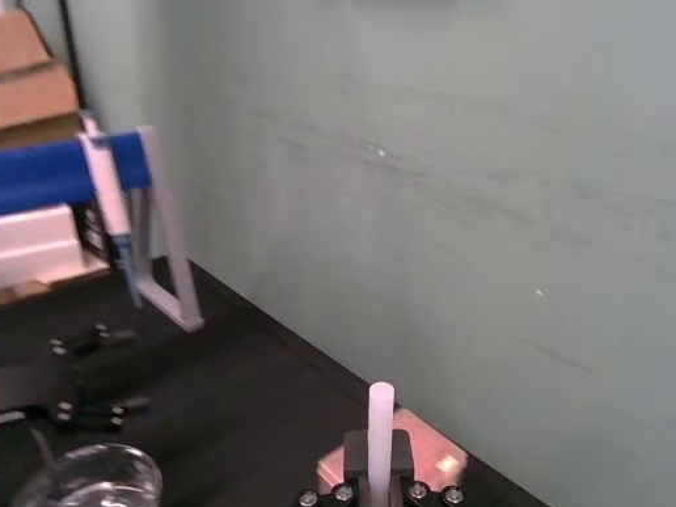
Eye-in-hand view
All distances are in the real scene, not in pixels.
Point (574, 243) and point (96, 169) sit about 0.61 m from each other.
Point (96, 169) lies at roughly 0.61 m from the camera.
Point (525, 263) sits 0.76 m from the camera.
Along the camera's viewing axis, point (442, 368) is 0.95 m out.
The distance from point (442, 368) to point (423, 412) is 0.13 m.
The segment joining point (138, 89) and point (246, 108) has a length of 0.57 m.
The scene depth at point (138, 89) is 1.53 m.
